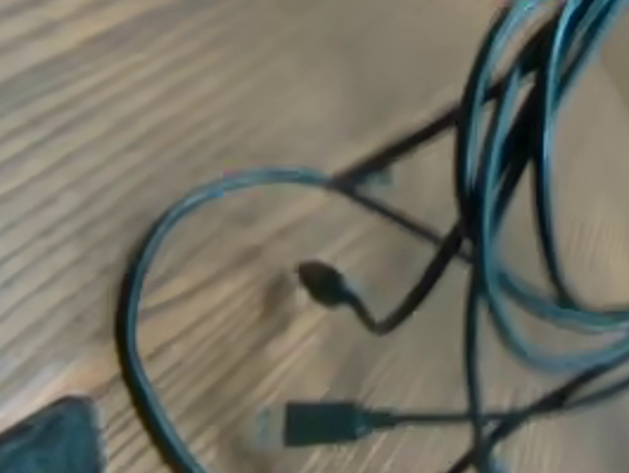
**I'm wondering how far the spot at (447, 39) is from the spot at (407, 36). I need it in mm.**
approximately 68 millimetres

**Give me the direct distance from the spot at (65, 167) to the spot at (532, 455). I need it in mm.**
approximately 301 millimetres

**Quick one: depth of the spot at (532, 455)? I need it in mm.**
approximately 431 millimetres

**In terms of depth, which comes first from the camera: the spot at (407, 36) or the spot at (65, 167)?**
the spot at (65, 167)

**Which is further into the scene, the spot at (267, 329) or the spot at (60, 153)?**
the spot at (267, 329)

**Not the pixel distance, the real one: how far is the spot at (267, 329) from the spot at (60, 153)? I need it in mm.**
approximately 101 millimetres

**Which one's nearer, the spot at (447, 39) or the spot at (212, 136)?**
the spot at (212, 136)

